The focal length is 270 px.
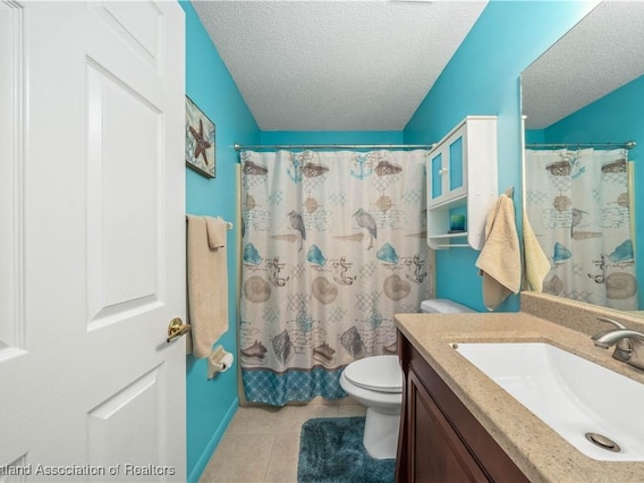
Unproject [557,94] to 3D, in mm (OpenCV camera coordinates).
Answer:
(832, -518, 926)

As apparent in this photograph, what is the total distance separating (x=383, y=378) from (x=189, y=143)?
4.83 feet

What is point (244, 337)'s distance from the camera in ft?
6.27

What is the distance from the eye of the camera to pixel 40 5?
459mm

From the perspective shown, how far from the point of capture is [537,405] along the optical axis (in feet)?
2.17

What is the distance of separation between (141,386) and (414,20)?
1.86 metres

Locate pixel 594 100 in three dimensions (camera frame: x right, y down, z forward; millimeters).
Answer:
(829, -428, 793)

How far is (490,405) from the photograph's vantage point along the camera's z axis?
49cm

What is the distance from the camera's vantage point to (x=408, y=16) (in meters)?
1.33

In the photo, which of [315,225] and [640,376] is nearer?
[640,376]

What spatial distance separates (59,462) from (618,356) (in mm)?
1185

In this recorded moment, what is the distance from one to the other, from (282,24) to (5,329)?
162 cm

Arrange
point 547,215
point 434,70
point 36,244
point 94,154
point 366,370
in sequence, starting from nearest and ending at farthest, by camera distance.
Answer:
point 36,244 → point 94,154 → point 547,215 → point 366,370 → point 434,70

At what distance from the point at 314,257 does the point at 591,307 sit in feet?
4.68

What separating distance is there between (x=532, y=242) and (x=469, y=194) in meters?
0.32

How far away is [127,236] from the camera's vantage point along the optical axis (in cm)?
64

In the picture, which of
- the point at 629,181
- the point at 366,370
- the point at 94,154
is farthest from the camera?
the point at 366,370

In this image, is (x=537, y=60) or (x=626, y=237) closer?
(x=626, y=237)

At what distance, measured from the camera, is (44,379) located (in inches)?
17.9

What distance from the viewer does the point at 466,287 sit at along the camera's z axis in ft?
4.88

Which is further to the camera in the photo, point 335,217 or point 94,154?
point 335,217

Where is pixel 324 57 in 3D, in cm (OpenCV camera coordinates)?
(2, -111, 164)

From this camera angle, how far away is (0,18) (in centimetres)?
41
